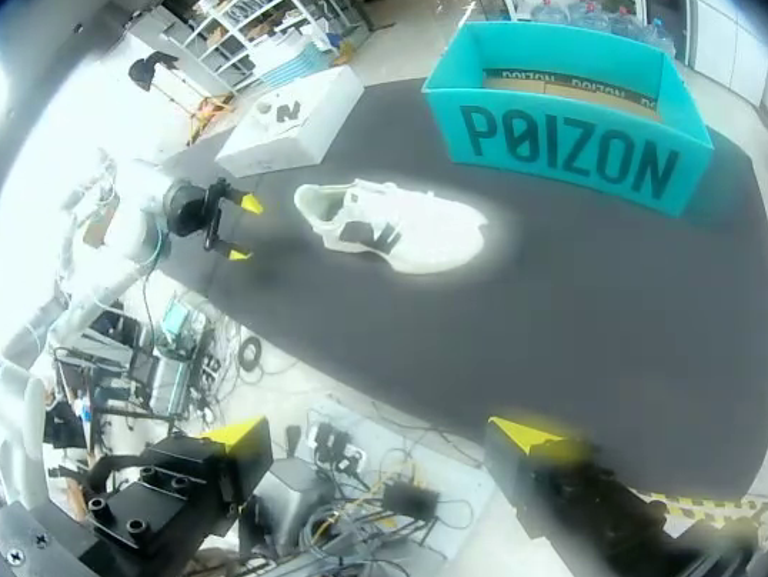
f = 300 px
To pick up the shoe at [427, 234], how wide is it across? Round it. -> 4 inches
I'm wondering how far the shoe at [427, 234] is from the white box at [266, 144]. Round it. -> 19 inches
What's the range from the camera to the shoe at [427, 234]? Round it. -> 14 inches
